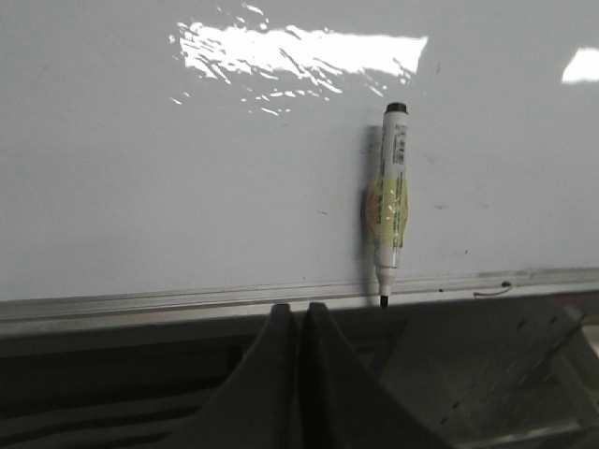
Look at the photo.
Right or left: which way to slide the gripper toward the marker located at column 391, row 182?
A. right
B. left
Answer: A
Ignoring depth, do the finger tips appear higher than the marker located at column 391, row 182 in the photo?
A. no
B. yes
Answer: A
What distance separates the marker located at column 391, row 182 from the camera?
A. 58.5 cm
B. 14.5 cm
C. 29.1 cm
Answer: C
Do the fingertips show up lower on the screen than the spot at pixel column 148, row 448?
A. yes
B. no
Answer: B
